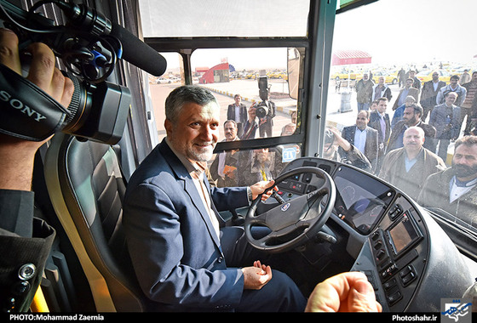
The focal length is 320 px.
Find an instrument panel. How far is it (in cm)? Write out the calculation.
Pixel: (387, 237)
Edges: (304, 157), (454, 297)
Size in the image = √((454 − 304)² + (297 − 157)²) = 205 px
Real size ≈ 76.5 cm
Distance from the camera = focal length × real size / size in the image = 320 × 76.5 / 205 = 119.4 cm
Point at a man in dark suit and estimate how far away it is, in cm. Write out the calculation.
Pixel: (196, 222)
Edges: (167, 98), (223, 308)
Size in the image = √((223 − 167)² + (308 − 98)²) = 217 px
Real size ≈ 82.8 cm
Distance from the camera = focal length × real size / size in the image = 320 × 82.8 / 217 = 122.1 cm
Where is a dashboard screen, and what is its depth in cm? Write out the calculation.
Pixel: (360, 199)
Edges: (342, 167), (374, 224)
Size in the image = √((374 − 342)² + (224 − 167)²) = 65 px
Real size ≈ 30.2 cm
Distance from the camera = focal length × real size / size in the image = 320 × 30.2 / 65 = 148.7 cm
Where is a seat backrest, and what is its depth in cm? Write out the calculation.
Pixel: (94, 218)
Edges: (68, 135), (123, 310)
Size in the image = √((123 − 68)² + (310 − 135)²) = 183 px
Real size ≈ 59.6 cm
Distance from the camera = focal length × real size / size in the image = 320 × 59.6 / 183 = 104.2 cm
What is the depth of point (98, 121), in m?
0.730
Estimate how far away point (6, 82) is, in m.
0.552
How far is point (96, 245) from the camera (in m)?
1.006
